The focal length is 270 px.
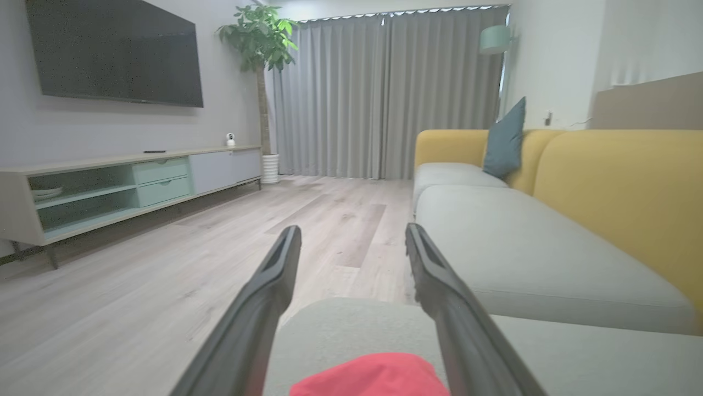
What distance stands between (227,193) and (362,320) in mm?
2786

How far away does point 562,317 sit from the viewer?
1.745 feet

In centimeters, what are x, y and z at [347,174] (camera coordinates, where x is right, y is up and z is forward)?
(-5.8, 51.1, 385.0)

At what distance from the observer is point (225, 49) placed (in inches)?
109.08

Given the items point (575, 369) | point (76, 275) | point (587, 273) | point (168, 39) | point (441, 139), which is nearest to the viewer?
point (575, 369)

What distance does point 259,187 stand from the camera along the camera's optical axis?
3078 mm

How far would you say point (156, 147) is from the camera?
83.91 inches

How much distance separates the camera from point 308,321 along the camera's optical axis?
0.423 meters

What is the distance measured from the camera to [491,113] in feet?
10.747

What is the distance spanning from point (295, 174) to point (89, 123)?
2.530 m

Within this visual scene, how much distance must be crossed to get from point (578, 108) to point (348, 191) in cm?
203.4

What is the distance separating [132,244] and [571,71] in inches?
116.40

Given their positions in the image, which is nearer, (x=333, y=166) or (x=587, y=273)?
(x=587, y=273)

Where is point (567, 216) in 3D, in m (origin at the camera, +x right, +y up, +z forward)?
(0.897, -0.027, 1.093)

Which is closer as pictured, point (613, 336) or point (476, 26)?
point (613, 336)

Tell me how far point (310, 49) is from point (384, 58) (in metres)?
1.006

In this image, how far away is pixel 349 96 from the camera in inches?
141.07

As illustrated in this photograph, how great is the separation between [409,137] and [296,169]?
1.679 metres

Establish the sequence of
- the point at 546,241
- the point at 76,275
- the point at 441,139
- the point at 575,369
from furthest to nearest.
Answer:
the point at 441,139, the point at 76,275, the point at 546,241, the point at 575,369

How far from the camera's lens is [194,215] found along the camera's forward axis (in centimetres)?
213.2

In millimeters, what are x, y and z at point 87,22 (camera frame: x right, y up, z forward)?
(-1573, 1123, 1484)

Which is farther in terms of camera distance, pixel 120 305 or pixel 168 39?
pixel 168 39

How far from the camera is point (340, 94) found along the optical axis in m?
3.604
